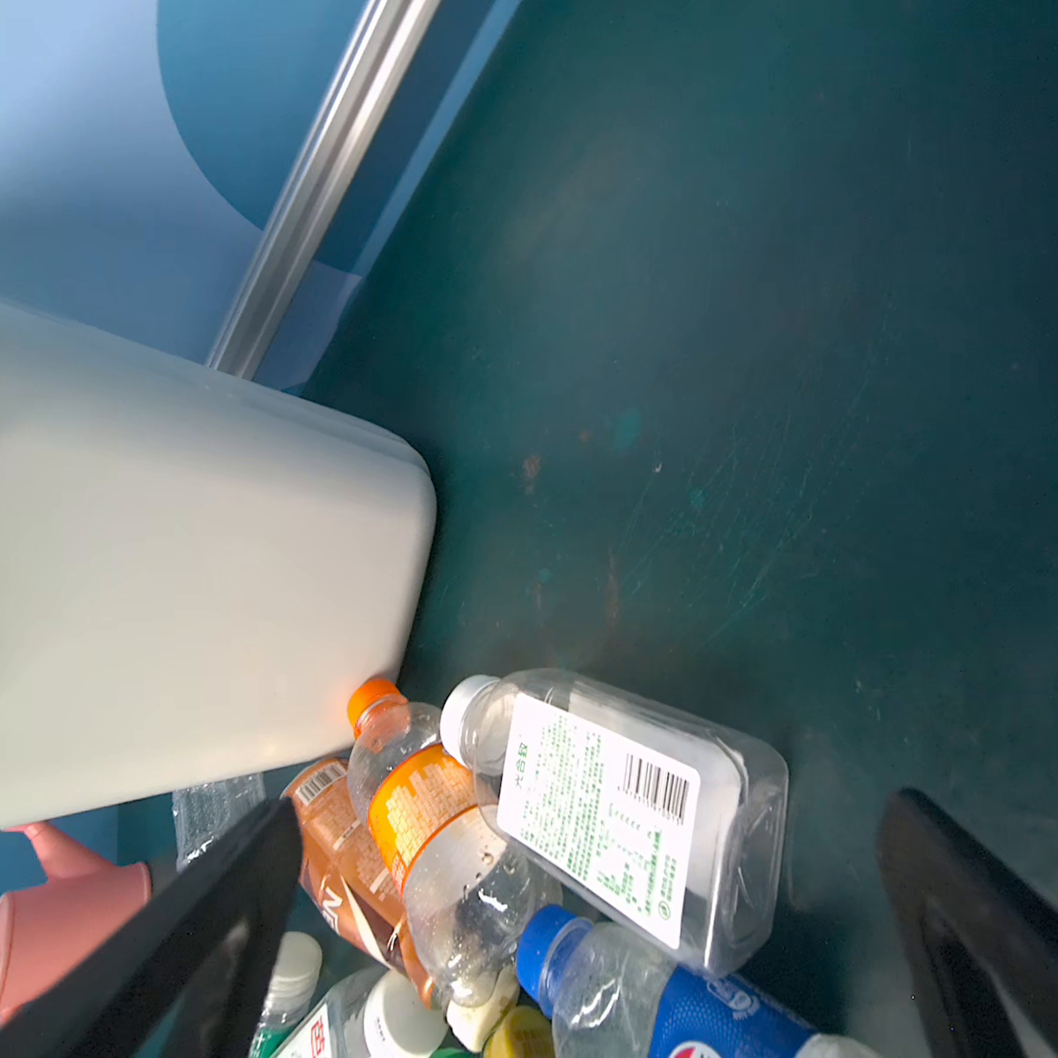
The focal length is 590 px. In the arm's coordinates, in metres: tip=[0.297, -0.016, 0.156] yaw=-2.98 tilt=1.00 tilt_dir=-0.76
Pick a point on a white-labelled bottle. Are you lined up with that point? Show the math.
White-labelled bottle: at (603, 805)
Going straight down, the gripper lands at: (864, 737)
Error right in the picture: about -0.082 m
Error up in the picture: about -0.024 m
Picture right, in the arm's axes = (cos(yaw), sin(yaw)) = (cos(-2.98), sin(-2.98)) = (-0.987, -0.161)
Picture up, in the arm's axes = (-sin(yaw), cos(yaw)) = (0.161, -0.987)
Move = error right * picture right + error up * picture up = -0.082 * (-0.987, -0.161) + (-0.024) * (0.161, -0.987) = (0.077, 0.037) m
Target = tip + move = (0.297, -0.016) + (0.077, 0.037) = (0.374, 0.021) m
Distance to move = sqrt(0.077^2 + 0.037^2) = 0.085 m
Lined up (within 0.02 m)? 0.085 >= 0.02, so no
